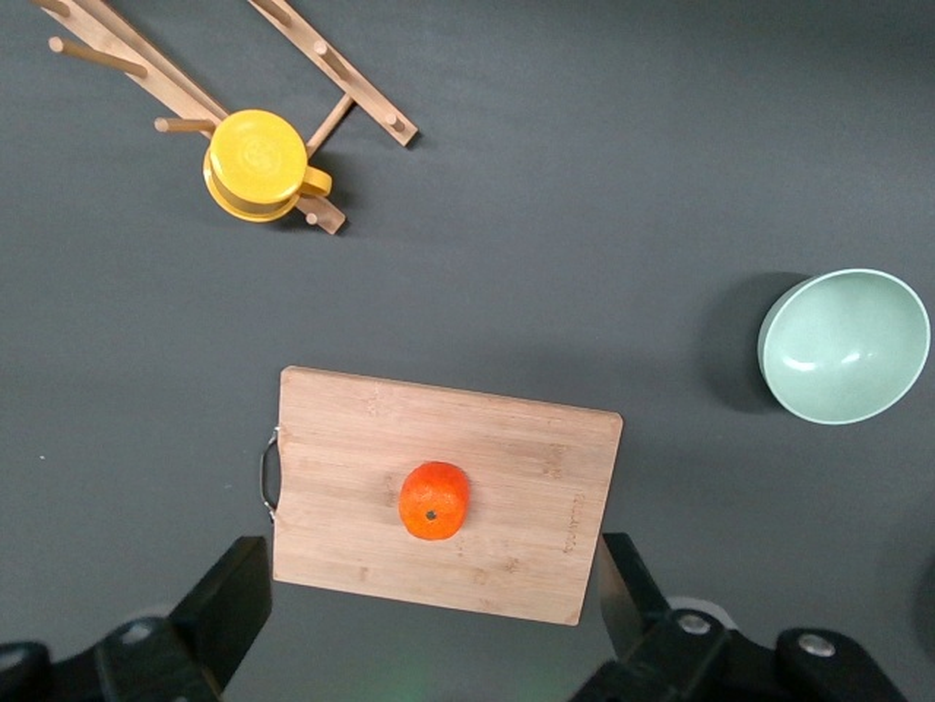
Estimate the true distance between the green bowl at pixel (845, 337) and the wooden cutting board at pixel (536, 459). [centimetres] Measured point to point, the green bowl at pixel (845, 337) and the wooden cutting board at pixel (536, 459) are 30 centimetres apart.
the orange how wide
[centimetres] The span of the orange from edge to edge is 6 centimetres.
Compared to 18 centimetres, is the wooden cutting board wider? yes
